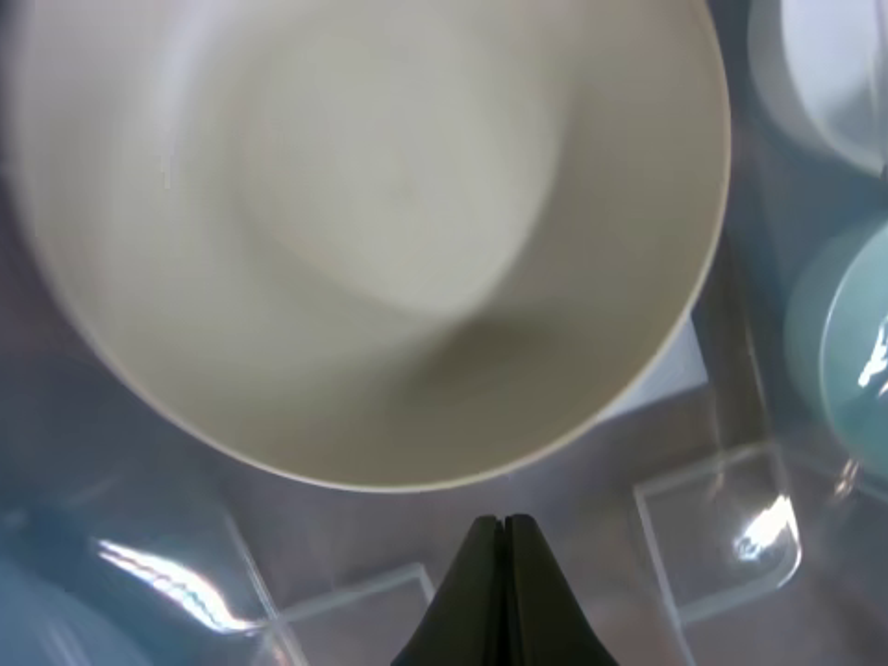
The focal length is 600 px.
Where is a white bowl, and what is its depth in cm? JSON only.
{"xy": [370, 197], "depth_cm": 22.4}
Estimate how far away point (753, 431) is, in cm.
27.8
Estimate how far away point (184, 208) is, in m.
0.200
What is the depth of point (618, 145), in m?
0.206
